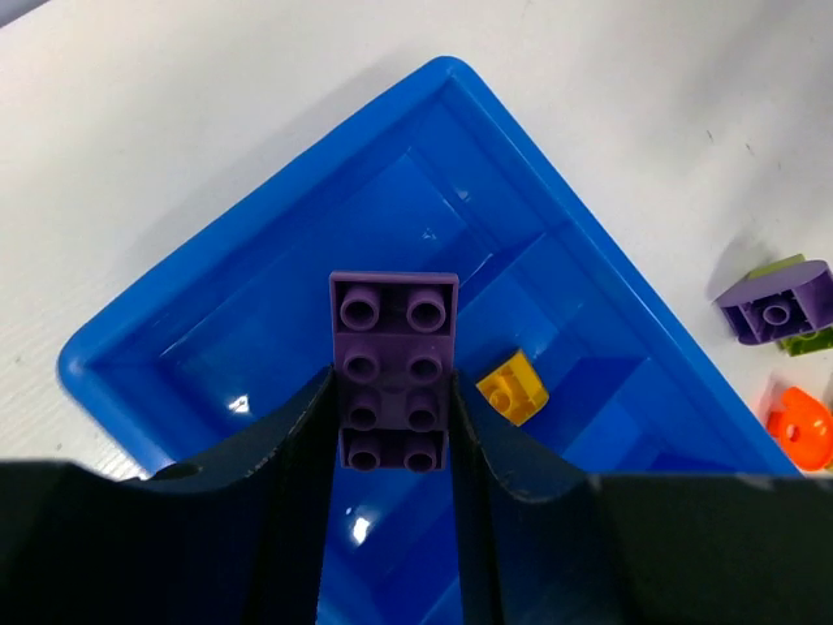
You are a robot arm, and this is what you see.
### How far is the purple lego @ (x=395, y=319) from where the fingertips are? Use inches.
Something like 0.8 inches.

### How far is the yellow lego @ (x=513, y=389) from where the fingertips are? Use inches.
Something like 5.4 inches.

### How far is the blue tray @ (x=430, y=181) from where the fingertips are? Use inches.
Something like 6.7 inches.

